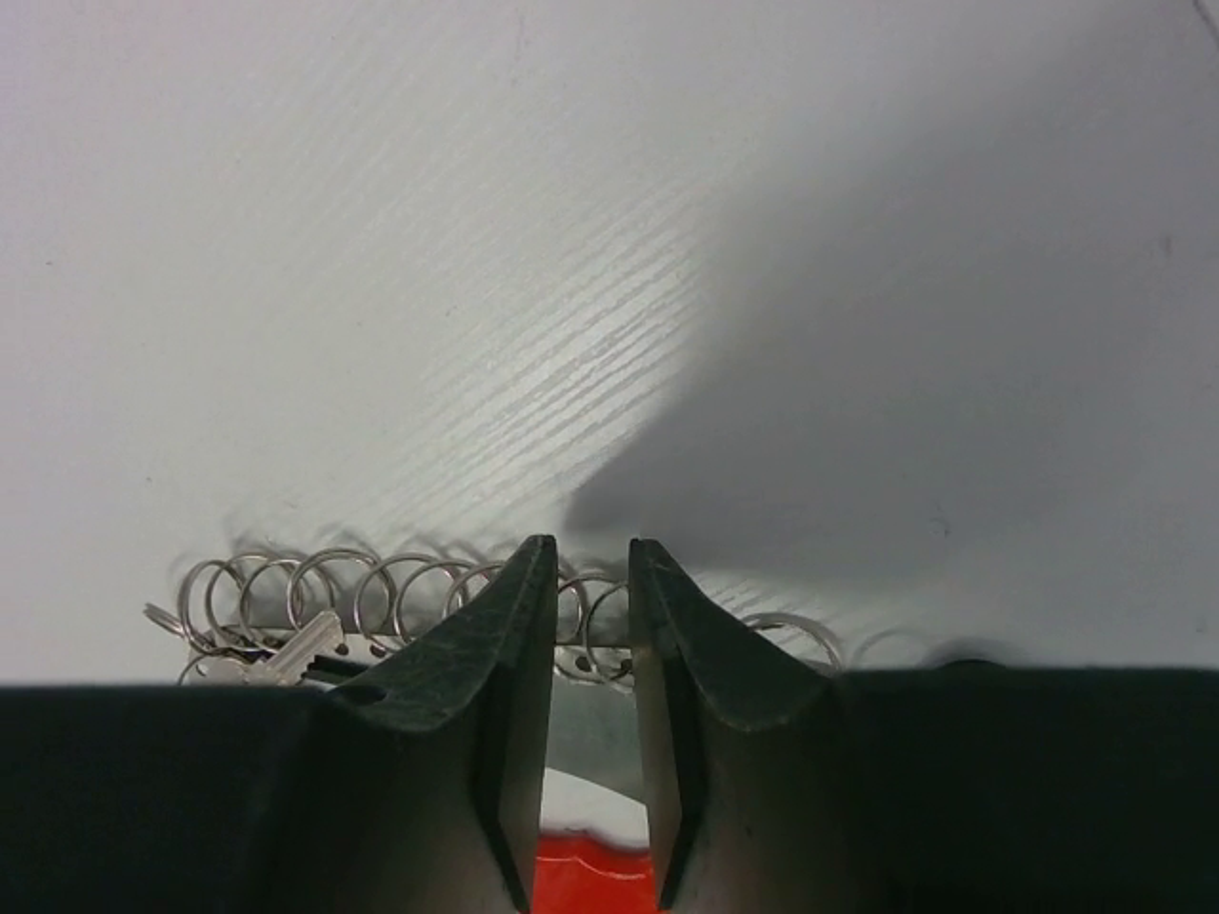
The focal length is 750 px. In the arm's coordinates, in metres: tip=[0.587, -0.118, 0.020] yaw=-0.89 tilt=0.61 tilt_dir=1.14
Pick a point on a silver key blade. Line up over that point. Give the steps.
Silver key blade: at (319, 636)
Where the gripper would land: (603, 532)
Gap right in the picture ≈ -0.075 m
Gap up in the picture ≈ -0.038 m
Picture right, in the arm's axes = (cos(yaw), sin(yaw)) = (cos(-0.89), sin(-0.89)) = (0.629, -0.777)
Picture up, in the arm's axes = (-sin(yaw), cos(yaw)) = (0.777, 0.629)
Move = gap right · picture right + gap up · picture up = -0.075 · (0.629, -0.777) + (-0.038) · (0.777, 0.629) = (-0.077, 0.034) m
New position = tip + move = (0.587, -0.118) + (-0.077, 0.034) = (0.510, -0.084) m
Distance to move = √((-0.077)² + 0.034²) = 0.084 m
Lined up already (within 0.02 m)? 0.084 ≥ 0.02, so no
